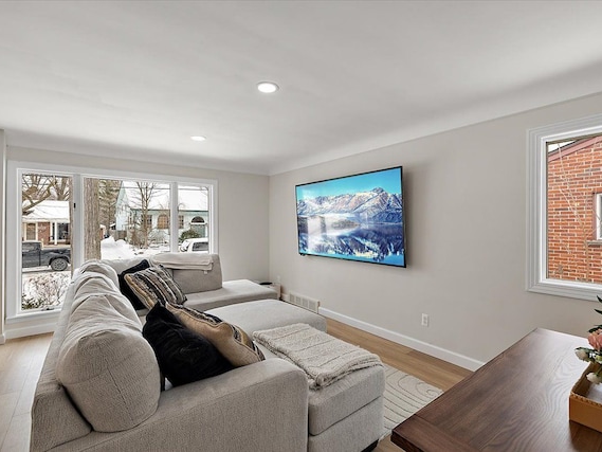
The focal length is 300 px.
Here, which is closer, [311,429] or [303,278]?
[311,429]

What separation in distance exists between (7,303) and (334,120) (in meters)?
4.11

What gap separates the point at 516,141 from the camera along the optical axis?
2424 millimetres

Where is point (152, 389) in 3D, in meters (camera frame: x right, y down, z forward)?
(-0.53, 0.59, 1.09)

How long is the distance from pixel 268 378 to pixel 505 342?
2201mm

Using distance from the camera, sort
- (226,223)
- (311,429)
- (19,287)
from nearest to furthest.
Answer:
(311,429) → (19,287) → (226,223)

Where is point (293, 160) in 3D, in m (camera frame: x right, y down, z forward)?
(-0.12, -1.00, 4.66)

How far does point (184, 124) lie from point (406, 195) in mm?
2374

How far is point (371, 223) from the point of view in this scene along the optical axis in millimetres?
3420

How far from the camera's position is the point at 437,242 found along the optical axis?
2962 mm

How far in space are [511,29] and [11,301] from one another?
16.7 ft

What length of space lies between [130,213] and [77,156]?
0.92 metres

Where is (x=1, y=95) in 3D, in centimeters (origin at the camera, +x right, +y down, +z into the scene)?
(-230, -100, 232)

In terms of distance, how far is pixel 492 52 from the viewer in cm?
176

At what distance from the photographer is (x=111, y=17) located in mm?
1458

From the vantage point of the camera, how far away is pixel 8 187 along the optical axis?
3358 millimetres

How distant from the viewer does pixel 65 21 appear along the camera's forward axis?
149 cm

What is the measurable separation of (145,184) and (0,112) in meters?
1.76

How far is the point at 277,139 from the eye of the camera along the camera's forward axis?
3.56m

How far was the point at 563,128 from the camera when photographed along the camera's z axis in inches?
86.6

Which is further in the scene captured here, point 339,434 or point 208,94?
point 208,94

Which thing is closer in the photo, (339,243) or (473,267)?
(473,267)

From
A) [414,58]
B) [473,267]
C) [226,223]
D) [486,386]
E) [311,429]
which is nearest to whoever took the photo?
[486,386]
